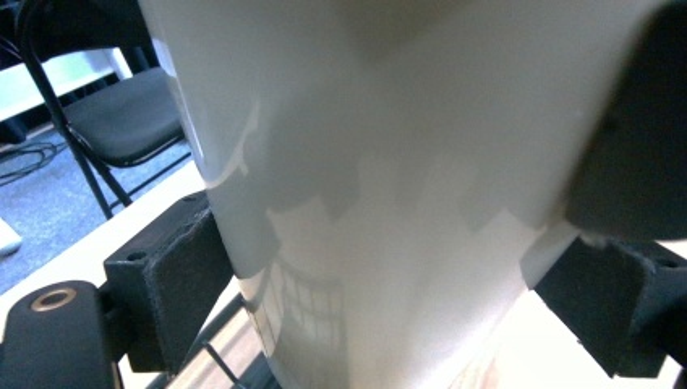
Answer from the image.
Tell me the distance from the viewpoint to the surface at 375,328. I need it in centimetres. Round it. 7cm
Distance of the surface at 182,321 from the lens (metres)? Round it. 0.07m
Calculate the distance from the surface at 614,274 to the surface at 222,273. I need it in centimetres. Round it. 8cm
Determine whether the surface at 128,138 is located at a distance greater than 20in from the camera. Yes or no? Yes
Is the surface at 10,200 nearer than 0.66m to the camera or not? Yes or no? No
